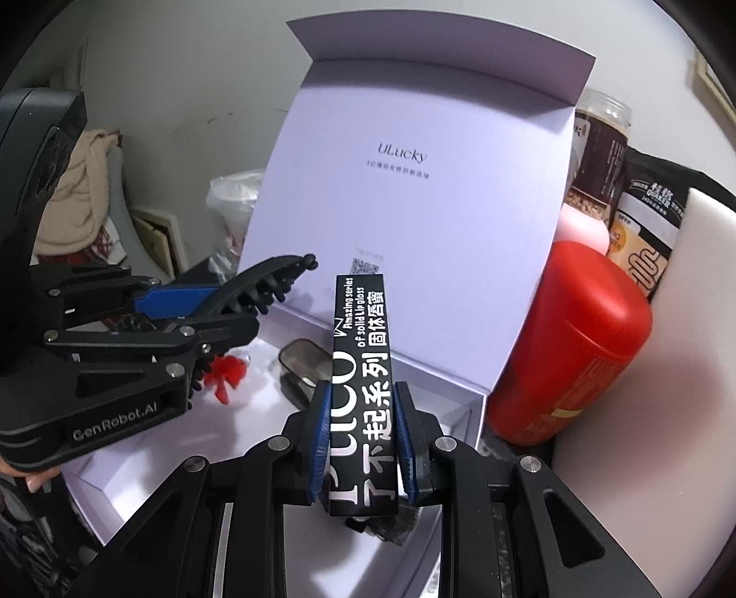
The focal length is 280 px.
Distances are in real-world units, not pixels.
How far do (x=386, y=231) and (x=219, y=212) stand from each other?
0.535 feet

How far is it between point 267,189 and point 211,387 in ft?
0.58

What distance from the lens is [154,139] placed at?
52.7 cm

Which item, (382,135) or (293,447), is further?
(382,135)

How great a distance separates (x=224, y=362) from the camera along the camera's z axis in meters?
0.20

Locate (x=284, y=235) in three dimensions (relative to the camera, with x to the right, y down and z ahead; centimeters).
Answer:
(-6.1, -6.2, 21.0)

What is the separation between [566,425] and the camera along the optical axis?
0.17 m

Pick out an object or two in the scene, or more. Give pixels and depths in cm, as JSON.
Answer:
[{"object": "smooth red jar", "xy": [578, 341], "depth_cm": 12.9}, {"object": "slim glossy black carton", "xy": [362, 391], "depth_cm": 11.2}, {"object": "black hair clip", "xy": [267, 280], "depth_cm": 15.4}, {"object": "open white gift box", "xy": [460, 404], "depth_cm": 19.1}]

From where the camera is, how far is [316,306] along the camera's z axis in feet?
0.69

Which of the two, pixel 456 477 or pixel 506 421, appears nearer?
pixel 456 477

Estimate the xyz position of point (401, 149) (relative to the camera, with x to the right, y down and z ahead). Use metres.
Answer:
(0.027, -0.113, 0.170)

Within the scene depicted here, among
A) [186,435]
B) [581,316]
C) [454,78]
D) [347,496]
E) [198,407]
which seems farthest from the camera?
[198,407]

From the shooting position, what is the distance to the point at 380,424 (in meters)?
0.10

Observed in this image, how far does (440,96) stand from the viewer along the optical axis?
15.3 cm

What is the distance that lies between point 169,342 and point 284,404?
0.14m

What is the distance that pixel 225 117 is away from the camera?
408 mm

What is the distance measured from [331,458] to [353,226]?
14.8cm

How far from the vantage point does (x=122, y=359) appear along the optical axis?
0.246 ft
